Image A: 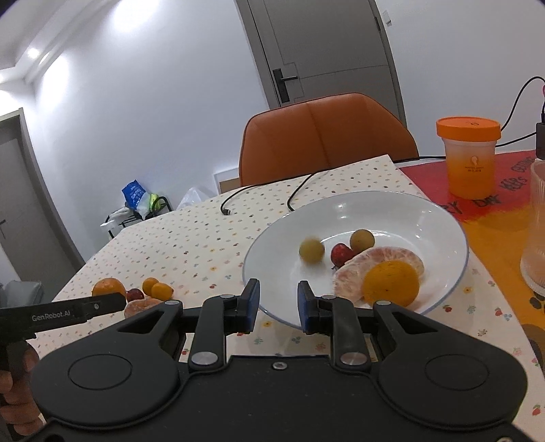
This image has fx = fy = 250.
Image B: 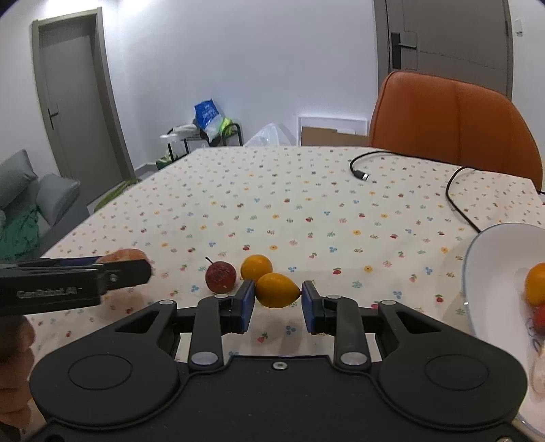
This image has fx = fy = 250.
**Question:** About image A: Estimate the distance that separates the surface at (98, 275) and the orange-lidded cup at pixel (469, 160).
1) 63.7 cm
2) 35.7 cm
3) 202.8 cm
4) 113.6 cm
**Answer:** 1

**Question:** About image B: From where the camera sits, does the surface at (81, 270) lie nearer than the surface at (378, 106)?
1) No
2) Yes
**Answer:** 2

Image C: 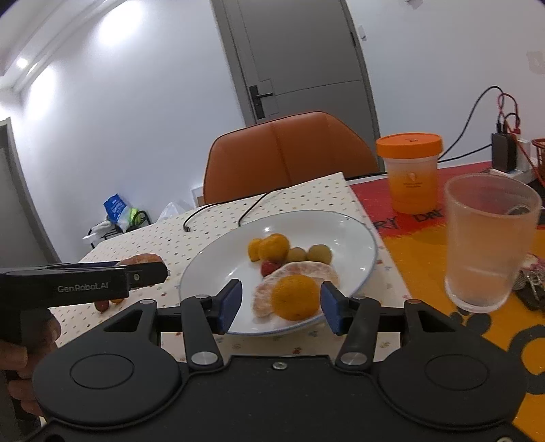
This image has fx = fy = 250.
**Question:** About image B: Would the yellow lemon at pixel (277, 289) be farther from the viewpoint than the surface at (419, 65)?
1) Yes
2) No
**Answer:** 2

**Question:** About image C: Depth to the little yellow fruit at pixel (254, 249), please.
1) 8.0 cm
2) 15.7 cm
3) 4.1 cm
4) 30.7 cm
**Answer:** 4

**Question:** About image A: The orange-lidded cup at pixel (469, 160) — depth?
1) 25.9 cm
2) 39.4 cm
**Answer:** 1

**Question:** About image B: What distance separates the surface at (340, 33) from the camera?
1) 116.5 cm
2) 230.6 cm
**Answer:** 1

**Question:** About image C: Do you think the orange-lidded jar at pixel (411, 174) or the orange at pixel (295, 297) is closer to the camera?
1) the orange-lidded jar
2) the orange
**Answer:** 2

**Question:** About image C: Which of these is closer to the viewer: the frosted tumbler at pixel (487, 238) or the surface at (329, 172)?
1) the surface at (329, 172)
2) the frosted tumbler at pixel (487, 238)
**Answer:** 2

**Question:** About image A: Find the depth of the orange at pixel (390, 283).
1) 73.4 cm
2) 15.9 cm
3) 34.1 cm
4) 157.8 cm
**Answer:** 2

